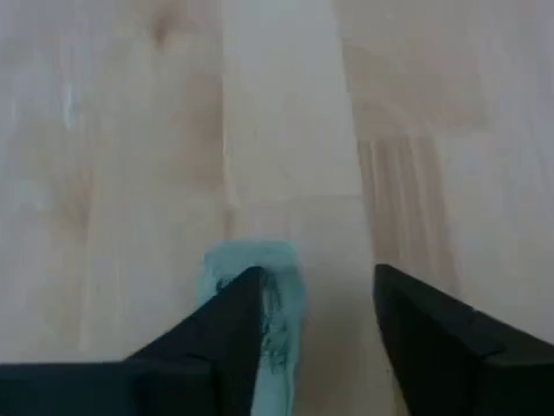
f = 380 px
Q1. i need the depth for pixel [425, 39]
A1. Approximately 14.2 cm

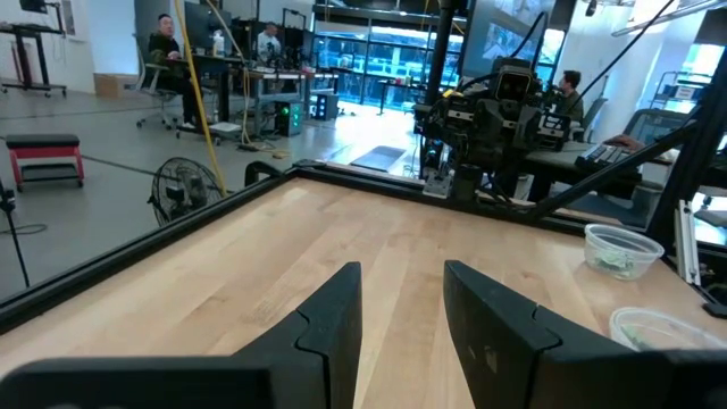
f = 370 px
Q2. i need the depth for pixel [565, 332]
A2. Approximately 6.4 cm

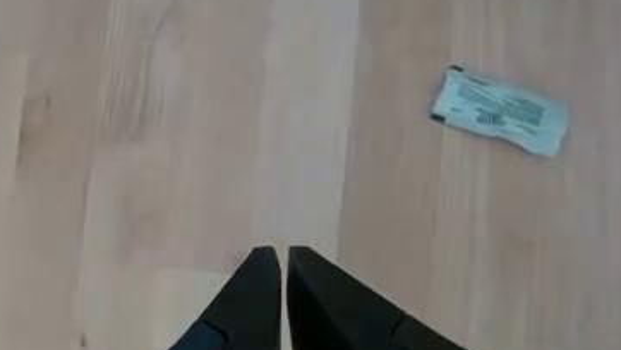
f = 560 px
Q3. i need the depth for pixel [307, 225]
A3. Approximately 29.2 cm

